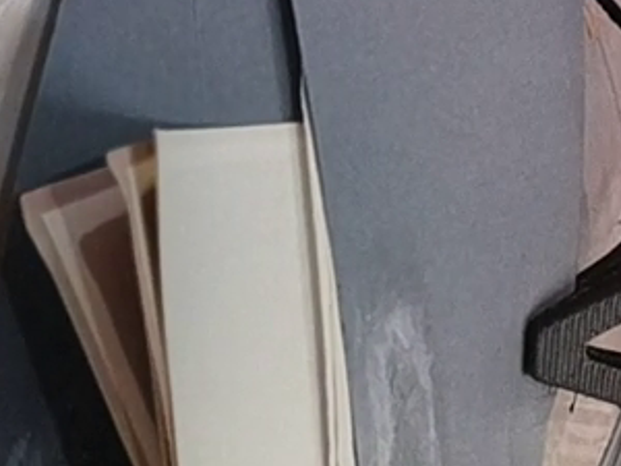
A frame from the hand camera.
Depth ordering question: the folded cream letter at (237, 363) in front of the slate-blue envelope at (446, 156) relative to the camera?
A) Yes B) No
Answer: A
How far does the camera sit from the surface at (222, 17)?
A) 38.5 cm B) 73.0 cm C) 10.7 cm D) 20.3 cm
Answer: C
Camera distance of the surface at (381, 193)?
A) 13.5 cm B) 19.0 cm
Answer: A
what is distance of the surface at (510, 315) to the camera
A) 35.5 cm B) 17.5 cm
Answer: B
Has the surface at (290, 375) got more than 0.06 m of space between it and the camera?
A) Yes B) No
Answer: A
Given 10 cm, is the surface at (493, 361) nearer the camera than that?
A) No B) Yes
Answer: A
